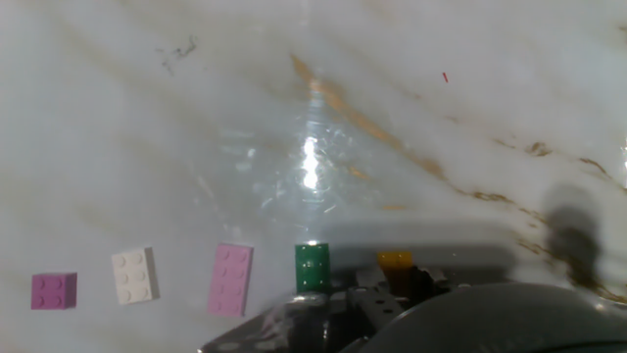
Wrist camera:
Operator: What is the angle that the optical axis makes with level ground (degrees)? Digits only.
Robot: 85
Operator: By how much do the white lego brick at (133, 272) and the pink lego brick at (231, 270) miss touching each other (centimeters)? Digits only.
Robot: 2.5
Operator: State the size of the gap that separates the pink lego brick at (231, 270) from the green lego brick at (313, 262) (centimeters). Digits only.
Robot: 2.0
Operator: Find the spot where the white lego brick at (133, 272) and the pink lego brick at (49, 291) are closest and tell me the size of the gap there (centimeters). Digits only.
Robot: 2.1
